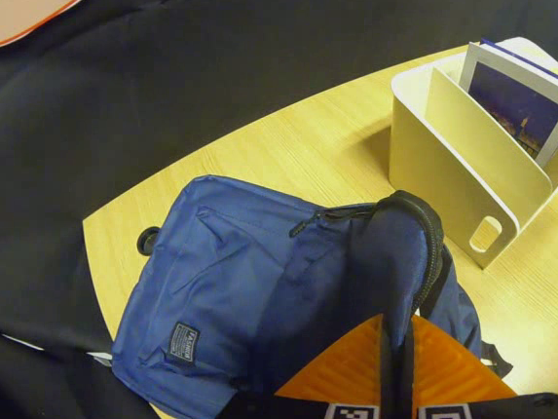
Question: What's the camera's distance to the schoolbag seen at (222, 306) in millimetres? Number only.
Answer: 320

Question: What distance is the surface at (382, 86) from the camera at in millimetres? Number only.
Answer: 602

Question: More than 140 millimetres between the camera and the surface at (324, 277)? Yes or no?
Answer: yes

Question: Tell me if the surface at (313, 369) is nearer to the camera than 46 millimetres. Yes or no?
Answer: no

Question: When you look at this photo, can you tell me which of the two, the surface at (491, 70) or the surface at (253, 71), is positioned farther away from the camera that took it?
Answer: surface at (253, 71)

